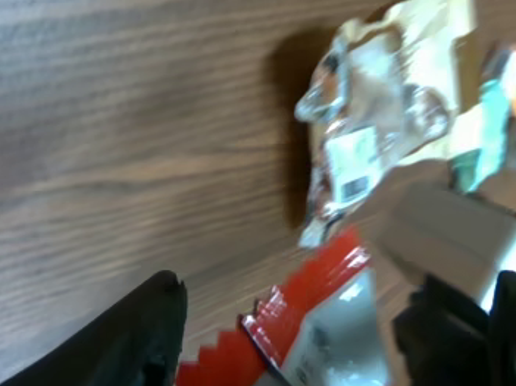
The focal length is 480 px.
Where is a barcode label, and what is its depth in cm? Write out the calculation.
Location: (350, 148)
Edge pixels: (350, 133), (360, 199)
Span in pixels = sqrt((360 - 350)**2 + (199 - 133)**2) = 67 px
True span ~ 4.7 cm
Distance = focal length * true span / span in pixels = 480 * 4.7 / 67 = 33.7 cm
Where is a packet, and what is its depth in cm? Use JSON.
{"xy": [380, 103], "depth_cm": 33.8}
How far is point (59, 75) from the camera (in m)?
0.208
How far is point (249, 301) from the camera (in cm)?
31.3
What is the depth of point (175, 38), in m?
0.245
